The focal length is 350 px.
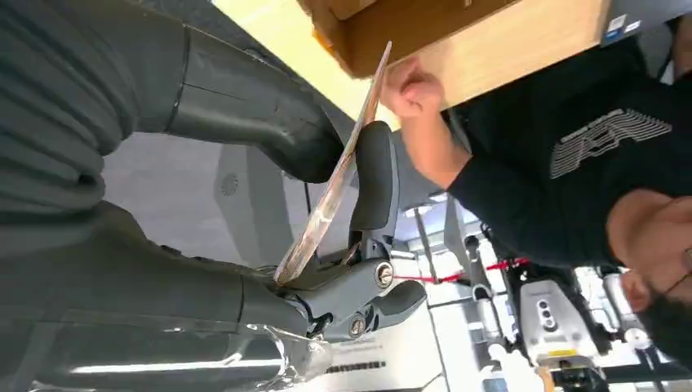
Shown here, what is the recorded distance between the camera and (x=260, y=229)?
128.7 centimetres

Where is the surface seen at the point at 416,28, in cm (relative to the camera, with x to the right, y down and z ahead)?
(5.3, -13.0, 26.9)

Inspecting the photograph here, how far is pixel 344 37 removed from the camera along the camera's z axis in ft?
0.99

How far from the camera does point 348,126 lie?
2224 mm

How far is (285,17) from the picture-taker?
0.39 meters

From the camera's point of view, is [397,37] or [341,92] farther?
[341,92]

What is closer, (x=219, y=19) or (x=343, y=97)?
(x=343, y=97)

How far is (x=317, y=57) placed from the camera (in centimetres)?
46.0

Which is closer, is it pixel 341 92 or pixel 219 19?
pixel 341 92

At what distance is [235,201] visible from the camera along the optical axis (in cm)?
134.4

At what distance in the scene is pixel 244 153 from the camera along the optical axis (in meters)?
1.37

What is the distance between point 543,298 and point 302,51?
169.1cm

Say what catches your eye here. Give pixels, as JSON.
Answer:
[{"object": "card", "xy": [330, 192]}]

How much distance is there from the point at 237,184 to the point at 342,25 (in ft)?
3.71

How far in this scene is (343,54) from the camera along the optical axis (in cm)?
28.8

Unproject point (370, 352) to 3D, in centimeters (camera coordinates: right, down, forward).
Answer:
(34.9, 230.2, 526.7)

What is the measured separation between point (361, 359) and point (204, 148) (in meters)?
4.32

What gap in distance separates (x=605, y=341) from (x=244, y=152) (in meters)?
1.72
